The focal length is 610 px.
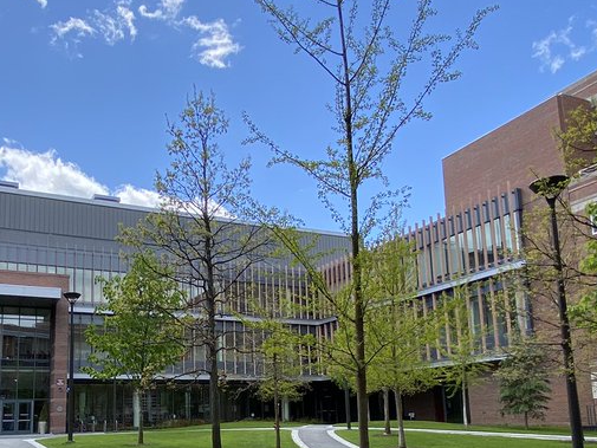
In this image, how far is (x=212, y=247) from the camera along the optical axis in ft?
58.4

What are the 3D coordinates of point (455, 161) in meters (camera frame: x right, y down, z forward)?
(12.86, -4.56, 55.17)

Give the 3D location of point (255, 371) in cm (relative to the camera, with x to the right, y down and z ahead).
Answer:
(-349, 1212, 4778)

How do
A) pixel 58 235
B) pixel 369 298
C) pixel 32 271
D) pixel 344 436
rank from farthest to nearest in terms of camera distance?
pixel 58 235
pixel 32 271
pixel 344 436
pixel 369 298

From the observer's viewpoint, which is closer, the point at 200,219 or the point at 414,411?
the point at 200,219

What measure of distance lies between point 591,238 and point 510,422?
33204mm

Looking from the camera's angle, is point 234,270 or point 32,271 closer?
point 234,270

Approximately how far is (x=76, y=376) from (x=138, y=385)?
2220 cm

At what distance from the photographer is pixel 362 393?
34.5 ft

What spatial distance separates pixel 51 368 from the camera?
4419 cm

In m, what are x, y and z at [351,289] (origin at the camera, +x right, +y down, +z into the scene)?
(0.88, 1.22, 10.79)

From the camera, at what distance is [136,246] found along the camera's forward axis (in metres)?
18.3

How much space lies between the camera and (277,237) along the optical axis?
446 inches

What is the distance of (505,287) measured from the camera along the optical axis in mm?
14554

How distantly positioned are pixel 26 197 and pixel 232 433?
3979 cm

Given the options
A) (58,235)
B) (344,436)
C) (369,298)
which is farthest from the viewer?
(58,235)

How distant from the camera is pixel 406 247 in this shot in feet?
37.8

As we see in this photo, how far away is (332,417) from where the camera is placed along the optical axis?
56.0 metres

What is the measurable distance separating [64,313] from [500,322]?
3237 cm

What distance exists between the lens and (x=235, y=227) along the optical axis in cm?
1805

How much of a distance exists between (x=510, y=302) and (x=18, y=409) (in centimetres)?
4058

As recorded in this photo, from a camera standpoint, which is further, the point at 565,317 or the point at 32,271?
the point at 32,271

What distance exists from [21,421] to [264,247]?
34345 millimetres
